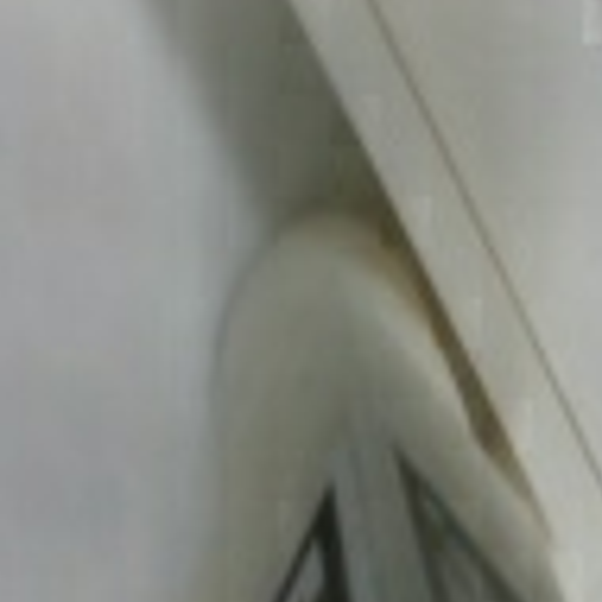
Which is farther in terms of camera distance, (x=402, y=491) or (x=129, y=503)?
(x=129, y=503)

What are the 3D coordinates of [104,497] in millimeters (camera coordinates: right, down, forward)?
(-29, 16, 147)

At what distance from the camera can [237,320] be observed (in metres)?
0.140

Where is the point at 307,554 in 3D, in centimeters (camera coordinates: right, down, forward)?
(0.1, 1.3, 9.2)

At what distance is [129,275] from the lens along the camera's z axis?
14.2cm

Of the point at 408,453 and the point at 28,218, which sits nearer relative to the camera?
the point at 408,453

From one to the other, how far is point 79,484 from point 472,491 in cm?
6.6

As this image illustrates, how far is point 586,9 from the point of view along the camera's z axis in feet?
0.373

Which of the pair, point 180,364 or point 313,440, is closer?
point 313,440

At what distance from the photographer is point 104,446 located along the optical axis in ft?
0.479

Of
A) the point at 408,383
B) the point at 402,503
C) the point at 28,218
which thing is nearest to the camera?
the point at 402,503

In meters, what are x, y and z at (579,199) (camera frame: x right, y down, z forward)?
(0.033, -0.007, 0.118)

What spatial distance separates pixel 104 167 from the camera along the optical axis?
0.139m

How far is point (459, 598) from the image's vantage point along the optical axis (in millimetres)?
84

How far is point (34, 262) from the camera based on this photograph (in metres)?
0.140

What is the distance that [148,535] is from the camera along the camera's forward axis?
0.488 feet

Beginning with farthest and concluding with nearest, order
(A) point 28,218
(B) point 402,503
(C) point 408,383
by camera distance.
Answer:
(A) point 28,218
(C) point 408,383
(B) point 402,503

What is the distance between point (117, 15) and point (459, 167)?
49 mm

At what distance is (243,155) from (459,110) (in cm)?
3.7

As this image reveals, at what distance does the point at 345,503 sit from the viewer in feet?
0.293

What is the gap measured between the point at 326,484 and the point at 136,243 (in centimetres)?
5.5

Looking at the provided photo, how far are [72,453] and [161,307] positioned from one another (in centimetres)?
1.8
